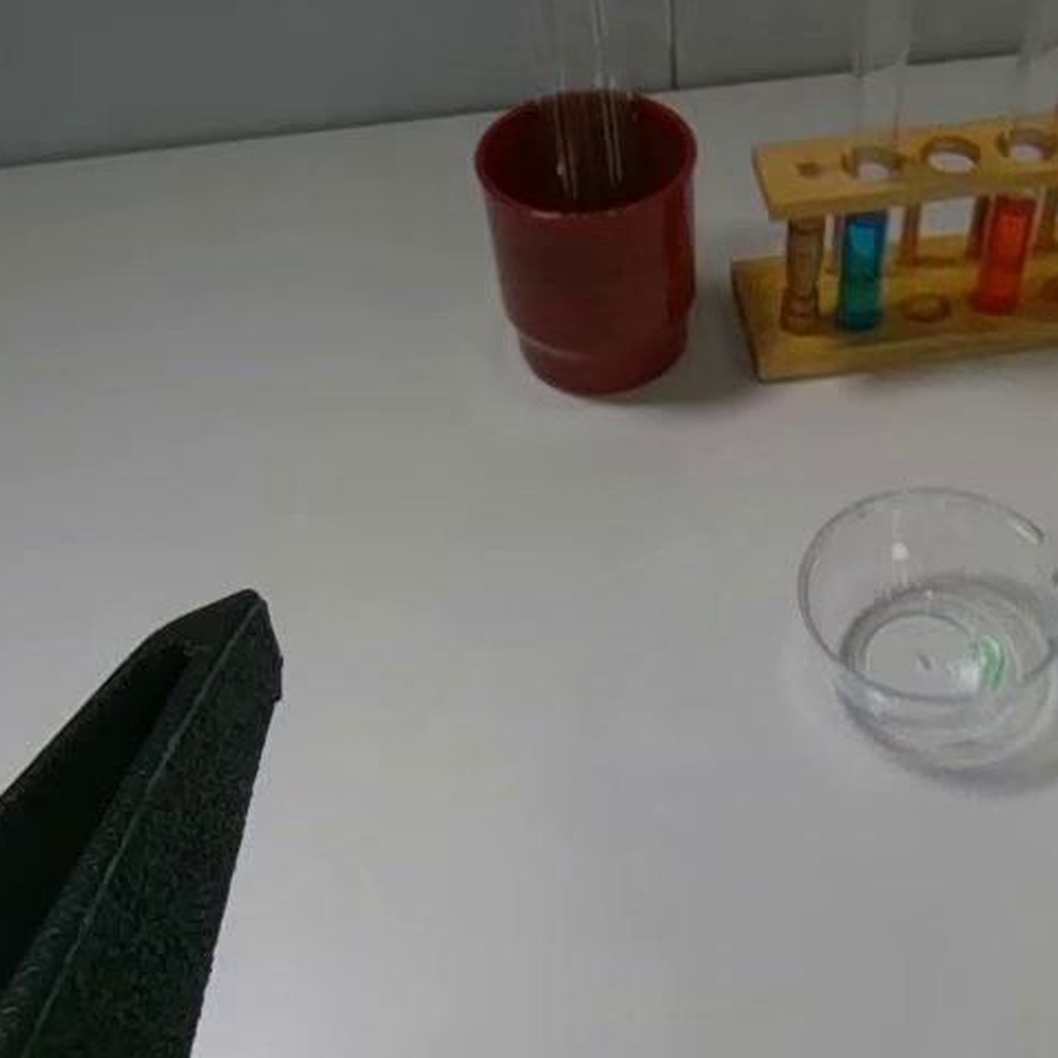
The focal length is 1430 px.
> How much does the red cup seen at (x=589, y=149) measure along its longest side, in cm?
That's around 11.1 centimetres.
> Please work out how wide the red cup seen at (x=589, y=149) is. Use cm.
Close to 7.1 centimetres.
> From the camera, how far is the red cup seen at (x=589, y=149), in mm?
I'd estimate 549 millimetres.
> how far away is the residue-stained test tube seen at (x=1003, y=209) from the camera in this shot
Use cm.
Roughly 53.2 centimetres from the viewpoint.
